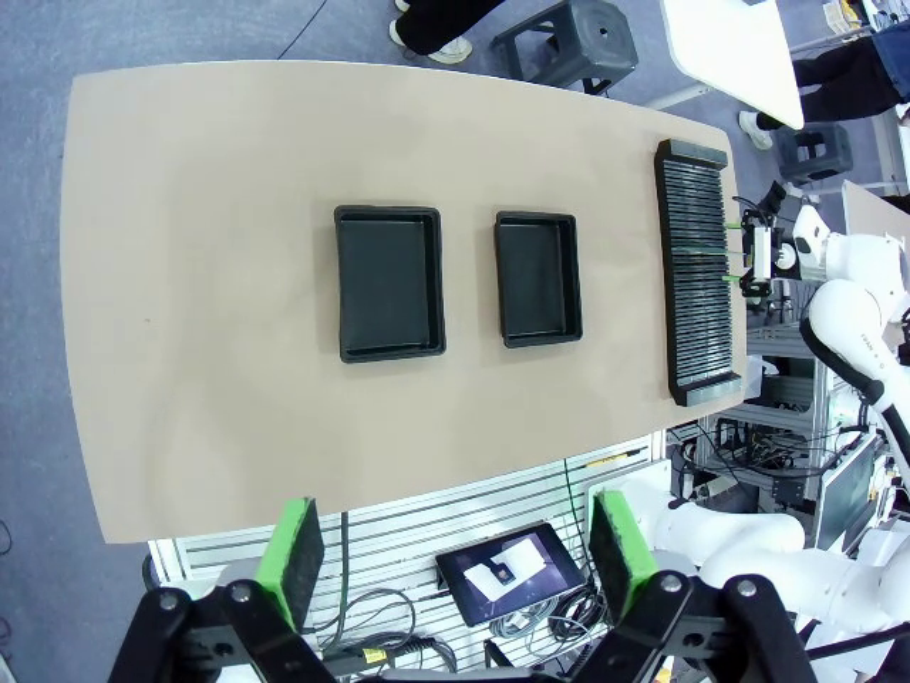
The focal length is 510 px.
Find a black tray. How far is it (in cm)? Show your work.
Location: (390, 245)
Opposite edges: (340, 284), (439, 281)
Size in the image = sqrt((439 - 340)**2 + (284 - 281)**2) = 99 px
True size ~ 12.8 cm
Depth = focal length * true size / size in the image = 510 * 12.8 / 99 = 65.9 cm
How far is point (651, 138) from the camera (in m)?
0.84
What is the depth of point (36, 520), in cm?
109.4
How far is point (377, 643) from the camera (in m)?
0.81
